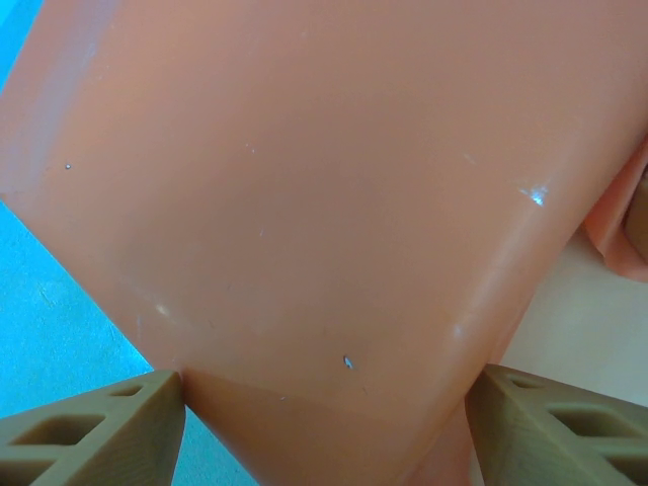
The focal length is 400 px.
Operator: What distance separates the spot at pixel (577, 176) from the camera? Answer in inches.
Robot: about 3 inches
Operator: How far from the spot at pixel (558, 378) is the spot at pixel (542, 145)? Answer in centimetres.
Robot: about 8 centimetres
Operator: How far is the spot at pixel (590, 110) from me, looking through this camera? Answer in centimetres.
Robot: about 7 centimetres
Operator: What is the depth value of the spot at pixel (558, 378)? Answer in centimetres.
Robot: about 12 centimetres
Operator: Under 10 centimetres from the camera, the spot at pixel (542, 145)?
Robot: yep
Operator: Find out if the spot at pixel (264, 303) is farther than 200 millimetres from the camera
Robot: nope
